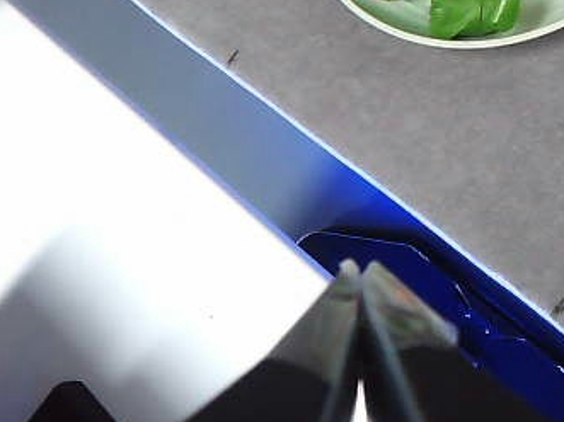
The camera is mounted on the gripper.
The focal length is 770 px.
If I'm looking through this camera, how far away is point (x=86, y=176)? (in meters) It's 0.455 meters away.
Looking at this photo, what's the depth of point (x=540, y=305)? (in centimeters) Looks like 34.3 centimeters.
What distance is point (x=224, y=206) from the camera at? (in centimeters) Estimated at 41.5 centimeters.
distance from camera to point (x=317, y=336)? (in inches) Depth: 4.2 inches.
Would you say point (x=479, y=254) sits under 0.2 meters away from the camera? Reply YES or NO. NO
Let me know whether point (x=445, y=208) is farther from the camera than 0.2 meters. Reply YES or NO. YES
